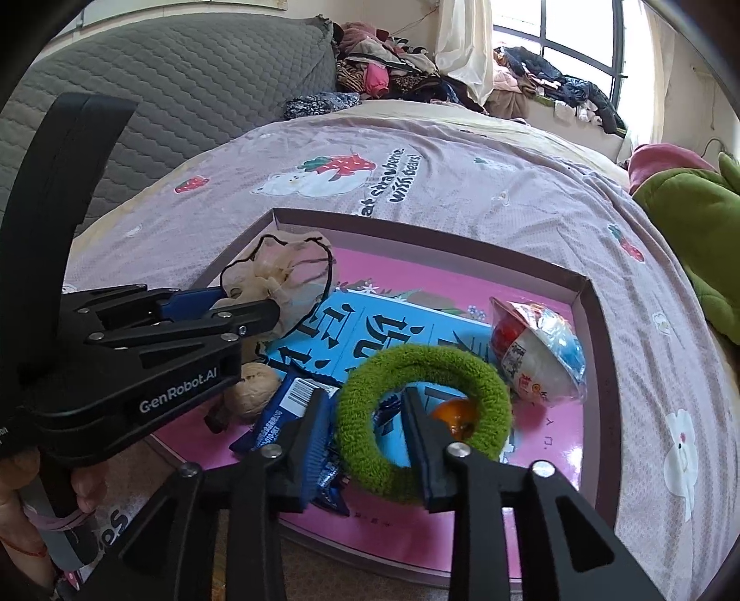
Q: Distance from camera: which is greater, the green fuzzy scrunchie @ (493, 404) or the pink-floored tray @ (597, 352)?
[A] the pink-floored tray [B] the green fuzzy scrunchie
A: A
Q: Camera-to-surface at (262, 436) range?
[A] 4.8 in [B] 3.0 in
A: A
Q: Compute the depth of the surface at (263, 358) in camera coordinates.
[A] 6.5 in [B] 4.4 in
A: A
